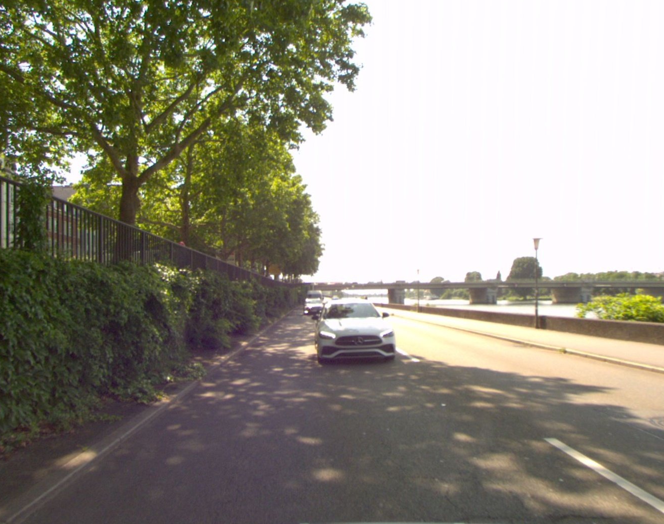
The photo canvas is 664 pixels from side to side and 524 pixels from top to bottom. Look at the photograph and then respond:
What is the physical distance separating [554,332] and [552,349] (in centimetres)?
580

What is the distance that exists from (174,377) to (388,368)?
15.0 ft

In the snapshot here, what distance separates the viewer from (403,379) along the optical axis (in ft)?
29.2

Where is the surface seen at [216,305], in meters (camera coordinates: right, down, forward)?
(-3.76, 1.42, 14.35)

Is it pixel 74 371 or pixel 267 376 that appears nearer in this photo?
pixel 74 371

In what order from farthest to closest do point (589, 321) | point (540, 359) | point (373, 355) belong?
point (589, 321)
point (540, 359)
point (373, 355)

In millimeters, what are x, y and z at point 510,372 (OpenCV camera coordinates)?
(3772, 2386, 9917)

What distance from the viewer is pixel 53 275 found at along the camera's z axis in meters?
5.53

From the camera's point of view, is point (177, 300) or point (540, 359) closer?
point (177, 300)

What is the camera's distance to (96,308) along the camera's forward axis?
604 centimetres

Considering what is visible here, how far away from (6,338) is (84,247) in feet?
9.37

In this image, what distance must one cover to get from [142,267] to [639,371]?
10.8m

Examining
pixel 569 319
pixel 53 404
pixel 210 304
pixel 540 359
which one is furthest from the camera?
pixel 569 319

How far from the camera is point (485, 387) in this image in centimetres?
811

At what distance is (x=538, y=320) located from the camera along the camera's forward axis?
20.2 m

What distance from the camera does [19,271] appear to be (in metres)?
4.82

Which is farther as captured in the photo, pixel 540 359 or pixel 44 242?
pixel 540 359

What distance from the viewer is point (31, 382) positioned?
16.8 feet

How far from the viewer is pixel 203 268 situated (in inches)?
594

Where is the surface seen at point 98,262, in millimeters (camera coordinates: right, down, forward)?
(-3949, 8, 7478)

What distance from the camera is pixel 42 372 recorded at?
5162mm

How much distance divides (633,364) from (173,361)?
1036 cm

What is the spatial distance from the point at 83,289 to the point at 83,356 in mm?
897
